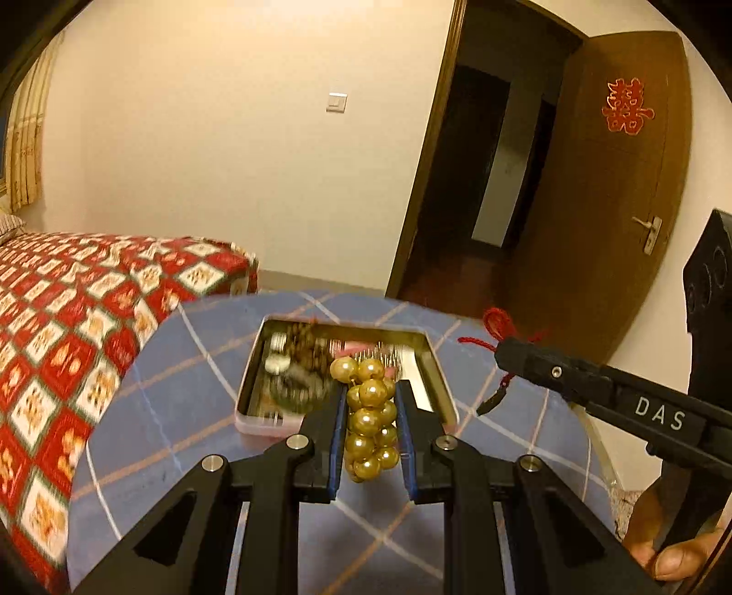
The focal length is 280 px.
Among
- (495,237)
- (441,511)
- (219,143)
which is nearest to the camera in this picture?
(441,511)

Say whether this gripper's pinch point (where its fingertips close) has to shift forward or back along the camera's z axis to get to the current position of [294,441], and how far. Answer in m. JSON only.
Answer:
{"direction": "back", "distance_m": 0.052}

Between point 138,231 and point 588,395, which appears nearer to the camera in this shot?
point 588,395

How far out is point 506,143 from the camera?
2389mm

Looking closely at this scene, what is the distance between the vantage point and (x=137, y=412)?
0.20 meters

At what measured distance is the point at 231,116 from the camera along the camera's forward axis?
101.6 cm

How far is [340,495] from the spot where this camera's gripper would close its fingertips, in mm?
139

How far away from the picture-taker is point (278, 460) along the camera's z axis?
2.76 inches

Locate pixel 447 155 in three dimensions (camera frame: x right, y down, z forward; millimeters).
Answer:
(814, -1657, 2500)

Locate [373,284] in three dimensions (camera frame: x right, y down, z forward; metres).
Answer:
(0.028, -0.174, 1.580)

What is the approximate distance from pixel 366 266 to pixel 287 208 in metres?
0.52

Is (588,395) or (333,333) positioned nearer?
(588,395)

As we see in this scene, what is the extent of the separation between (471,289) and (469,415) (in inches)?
79.55

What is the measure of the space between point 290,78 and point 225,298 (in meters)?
1.23

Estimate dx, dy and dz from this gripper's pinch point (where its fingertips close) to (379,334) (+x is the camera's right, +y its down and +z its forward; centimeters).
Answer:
(1.4, -1.1, 21.8)

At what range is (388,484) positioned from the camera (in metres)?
0.22

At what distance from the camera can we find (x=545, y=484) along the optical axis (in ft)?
0.18

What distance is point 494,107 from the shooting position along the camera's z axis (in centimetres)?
216.1

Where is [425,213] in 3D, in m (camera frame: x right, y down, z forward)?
(0.611, -1.094, 2.862)

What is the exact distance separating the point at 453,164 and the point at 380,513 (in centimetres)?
306.6

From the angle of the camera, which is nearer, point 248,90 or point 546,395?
point 546,395

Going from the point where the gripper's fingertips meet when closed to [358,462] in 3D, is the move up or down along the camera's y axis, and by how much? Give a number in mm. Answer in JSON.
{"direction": "down", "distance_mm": 26}

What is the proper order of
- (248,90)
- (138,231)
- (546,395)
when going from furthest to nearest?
(138,231), (248,90), (546,395)

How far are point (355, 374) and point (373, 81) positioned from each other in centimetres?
139.7

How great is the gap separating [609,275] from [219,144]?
191.0 cm

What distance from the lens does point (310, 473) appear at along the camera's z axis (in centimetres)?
7.0

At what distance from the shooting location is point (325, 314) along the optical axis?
40.4 centimetres
